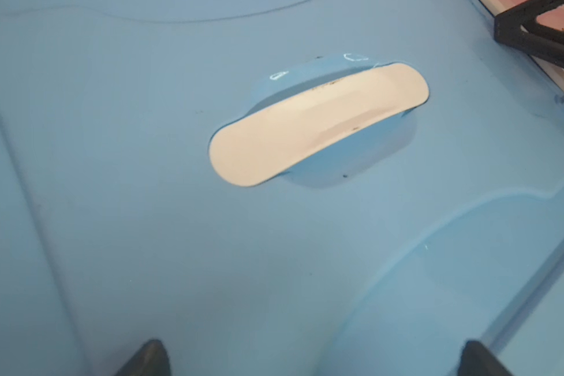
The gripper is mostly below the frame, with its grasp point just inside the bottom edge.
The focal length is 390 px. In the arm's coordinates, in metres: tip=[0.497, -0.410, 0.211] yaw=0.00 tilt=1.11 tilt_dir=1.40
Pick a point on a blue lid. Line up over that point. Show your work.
Blue lid: pixel (10, 224)
Where the gripper would land: (283, 374)
Error right in the image ≈ -0.078 m
Error up in the image ≈ 0.031 m
Image right, in the arm's axes = (cos(yaw), sin(yaw)) = (cos(0.00), sin(0.00)) = (1.000, 0.000)
Image up, in the arm's axes = (-sin(yaw), cos(yaw)) = (0.000, 1.000)
Move = error right × image right + error up × image up = -0.078 × (1.000, 0.000) + 0.031 × (0.000, 1.000) = (-0.078, 0.031) m
Goal = tip + move = (0.497, -0.410) + (-0.078, 0.031) = (0.419, -0.379) m
Distance to move = √((-0.078)² + 0.031²) = 0.084 m
Lined up already (within 0.02 m)? 0.084 ≥ 0.02, so no
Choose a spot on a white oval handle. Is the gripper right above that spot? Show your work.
White oval handle: pixel (283, 133)
Where the gripper would land: (283, 374)
Error right in the image ≈ -0.004 m
Error up in the image ≈ 0.074 m
Image right, in the arm's axes = (cos(yaw), sin(yaw)) = (cos(0.00), sin(0.00)) = (1.000, 0.000)
Image up, in the arm's axes = (-sin(yaw), cos(yaw)) = (0.000, 1.000)
Move = error right × image right + error up × image up = -0.004 × (1.000, 0.000) + 0.074 × (0.000, 1.000) = (-0.004, 0.074) m
Goal = tip + move = (0.497, -0.410) + (-0.004, 0.074) = (0.493, -0.336) m
Distance to move = √((-0.004)² + 0.074²) = 0.074 m
Lined up (within 0.02 m)? 0.074 ≥ 0.02, so no
